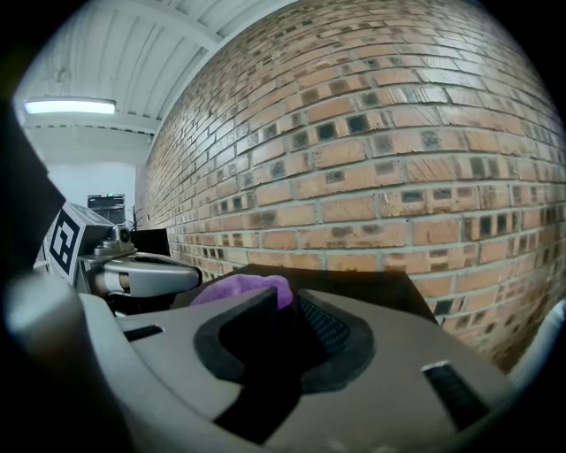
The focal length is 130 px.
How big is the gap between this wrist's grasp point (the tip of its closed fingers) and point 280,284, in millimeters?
64

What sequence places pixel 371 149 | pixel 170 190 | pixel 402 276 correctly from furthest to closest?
pixel 170 190
pixel 371 149
pixel 402 276

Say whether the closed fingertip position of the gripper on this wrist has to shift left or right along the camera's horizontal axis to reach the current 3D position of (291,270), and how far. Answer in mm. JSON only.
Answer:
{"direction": "right", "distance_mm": 25}

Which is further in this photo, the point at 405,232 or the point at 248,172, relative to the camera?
the point at 248,172

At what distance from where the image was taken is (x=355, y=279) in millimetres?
228

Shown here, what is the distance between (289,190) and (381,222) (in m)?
0.219

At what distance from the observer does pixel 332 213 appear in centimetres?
27.9

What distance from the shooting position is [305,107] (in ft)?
0.911

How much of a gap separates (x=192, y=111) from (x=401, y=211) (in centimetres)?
113.4

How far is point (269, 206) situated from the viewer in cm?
36.1

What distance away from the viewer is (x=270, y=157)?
34.4 centimetres

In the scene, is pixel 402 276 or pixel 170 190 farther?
pixel 170 190

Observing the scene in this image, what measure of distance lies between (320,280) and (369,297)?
0.098m

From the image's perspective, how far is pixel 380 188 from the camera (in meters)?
0.225

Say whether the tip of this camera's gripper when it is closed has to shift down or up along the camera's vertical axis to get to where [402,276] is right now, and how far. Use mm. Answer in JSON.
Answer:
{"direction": "down", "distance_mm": 46}

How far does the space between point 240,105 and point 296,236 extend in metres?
0.510

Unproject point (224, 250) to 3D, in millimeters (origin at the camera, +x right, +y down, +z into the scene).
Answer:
(-234, 109, 488)

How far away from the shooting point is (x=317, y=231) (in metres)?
0.299

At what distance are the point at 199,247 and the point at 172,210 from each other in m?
0.488

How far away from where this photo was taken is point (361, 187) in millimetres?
244

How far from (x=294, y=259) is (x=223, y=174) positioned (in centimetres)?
38.8

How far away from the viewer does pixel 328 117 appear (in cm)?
25.5

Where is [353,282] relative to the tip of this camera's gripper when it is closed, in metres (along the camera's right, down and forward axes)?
(0.135, 0.058, 0.112)

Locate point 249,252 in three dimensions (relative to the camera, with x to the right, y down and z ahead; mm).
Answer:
(-111, 96, 416)

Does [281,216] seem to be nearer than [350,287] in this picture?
No

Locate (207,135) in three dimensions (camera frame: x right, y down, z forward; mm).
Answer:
(-354, -402, 500)

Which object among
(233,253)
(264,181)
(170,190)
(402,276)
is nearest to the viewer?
(402,276)
